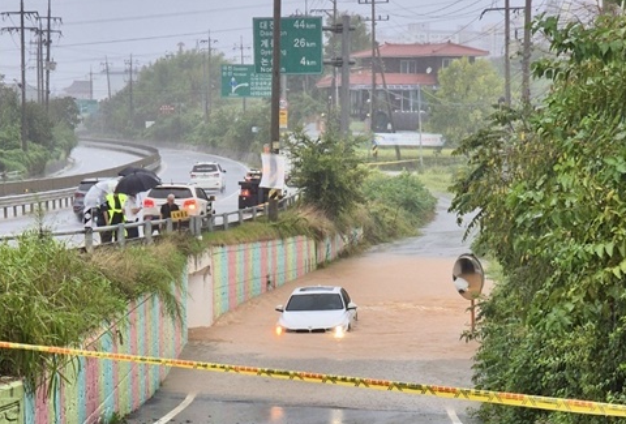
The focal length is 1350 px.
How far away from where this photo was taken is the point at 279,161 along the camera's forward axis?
4076 centimetres

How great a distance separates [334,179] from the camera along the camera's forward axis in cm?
5034

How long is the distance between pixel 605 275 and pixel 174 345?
1775 centimetres

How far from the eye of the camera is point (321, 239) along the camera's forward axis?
163 ft

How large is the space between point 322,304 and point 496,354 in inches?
501

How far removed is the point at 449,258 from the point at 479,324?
2819 centimetres

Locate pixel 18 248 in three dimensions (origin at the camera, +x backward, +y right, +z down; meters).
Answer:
(-18.15, -3.96, 0.49)

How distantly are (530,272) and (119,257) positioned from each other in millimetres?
6868

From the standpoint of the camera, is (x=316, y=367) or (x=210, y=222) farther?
(x=210, y=222)

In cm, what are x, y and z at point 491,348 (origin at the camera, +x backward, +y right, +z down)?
(-2113, 278, 214)

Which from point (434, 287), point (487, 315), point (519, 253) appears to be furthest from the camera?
point (434, 287)

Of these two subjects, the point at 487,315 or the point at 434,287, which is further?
the point at 434,287

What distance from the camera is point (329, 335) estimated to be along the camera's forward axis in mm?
31951

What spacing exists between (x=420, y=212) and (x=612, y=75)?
6248cm

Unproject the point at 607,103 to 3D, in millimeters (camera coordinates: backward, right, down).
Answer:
(-12500, 2707, -996)

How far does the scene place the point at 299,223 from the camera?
153ft

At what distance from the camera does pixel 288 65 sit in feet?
176

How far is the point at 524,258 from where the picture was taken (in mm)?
19553

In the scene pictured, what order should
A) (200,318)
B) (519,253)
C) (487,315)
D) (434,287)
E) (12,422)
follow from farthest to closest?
1. (434,287)
2. (200,318)
3. (487,315)
4. (519,253)
5. (12,422)

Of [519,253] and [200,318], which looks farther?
[200,318]

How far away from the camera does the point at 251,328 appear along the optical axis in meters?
34.9

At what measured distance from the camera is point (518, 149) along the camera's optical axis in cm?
2467

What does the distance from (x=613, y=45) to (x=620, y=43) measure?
57mm
